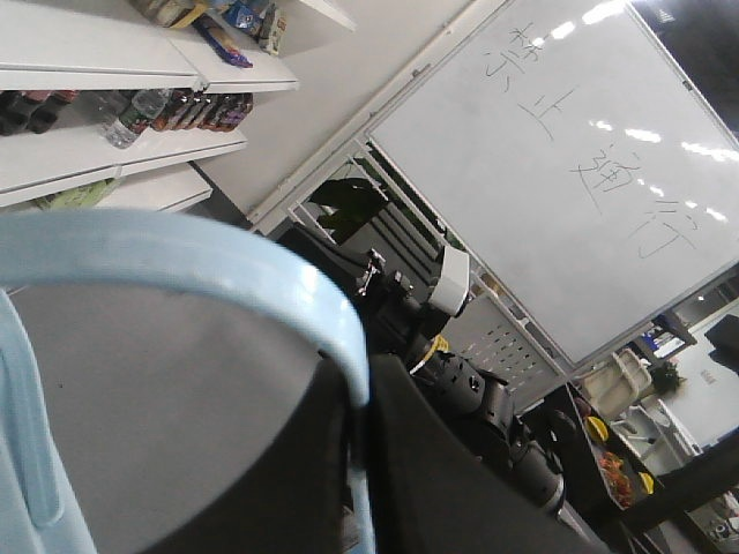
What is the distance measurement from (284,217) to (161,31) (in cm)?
127.0

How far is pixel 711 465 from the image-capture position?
1.46m

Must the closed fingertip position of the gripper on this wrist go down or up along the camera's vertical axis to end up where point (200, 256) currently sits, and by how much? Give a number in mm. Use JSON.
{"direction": "up", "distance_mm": 30}

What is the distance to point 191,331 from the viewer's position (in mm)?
1882

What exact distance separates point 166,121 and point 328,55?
90.0cm

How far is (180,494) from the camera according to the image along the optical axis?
4.768 ft

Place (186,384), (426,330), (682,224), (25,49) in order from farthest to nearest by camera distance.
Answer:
(682,224) → (186,384) → (25,49) → (426,330)

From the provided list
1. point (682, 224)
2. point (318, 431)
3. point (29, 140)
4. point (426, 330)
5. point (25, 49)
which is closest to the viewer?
point (318, 431)

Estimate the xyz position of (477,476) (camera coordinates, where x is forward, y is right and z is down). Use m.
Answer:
(0.075, 0.016, 0.029)

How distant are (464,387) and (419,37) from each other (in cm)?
198.0

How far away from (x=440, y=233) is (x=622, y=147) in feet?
2.18

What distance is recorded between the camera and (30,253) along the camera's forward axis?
8.2 cm

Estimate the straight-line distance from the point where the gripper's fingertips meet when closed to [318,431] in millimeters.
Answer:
35

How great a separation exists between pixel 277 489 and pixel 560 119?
2.02 metres

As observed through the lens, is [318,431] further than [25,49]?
No

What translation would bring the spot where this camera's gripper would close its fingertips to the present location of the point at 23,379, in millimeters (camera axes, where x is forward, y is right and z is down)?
(12, -76, -2)

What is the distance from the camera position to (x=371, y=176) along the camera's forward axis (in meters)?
2.23

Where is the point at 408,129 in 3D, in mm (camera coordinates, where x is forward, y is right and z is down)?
(2001, 187, -444)

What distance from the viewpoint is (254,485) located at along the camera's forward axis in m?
0.07

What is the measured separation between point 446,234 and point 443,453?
2027 millimetres

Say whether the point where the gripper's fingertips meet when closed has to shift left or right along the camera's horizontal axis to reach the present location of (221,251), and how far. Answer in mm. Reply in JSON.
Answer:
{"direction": "left", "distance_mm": 20}

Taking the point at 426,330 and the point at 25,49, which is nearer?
the point at 426,330

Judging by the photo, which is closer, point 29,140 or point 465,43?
point 29,140

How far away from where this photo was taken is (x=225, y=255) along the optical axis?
0.09 metres

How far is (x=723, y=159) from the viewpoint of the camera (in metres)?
1.85

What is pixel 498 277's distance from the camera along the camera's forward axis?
208.4 centimetres

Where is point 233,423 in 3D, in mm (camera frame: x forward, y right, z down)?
(1759, -372, 512)
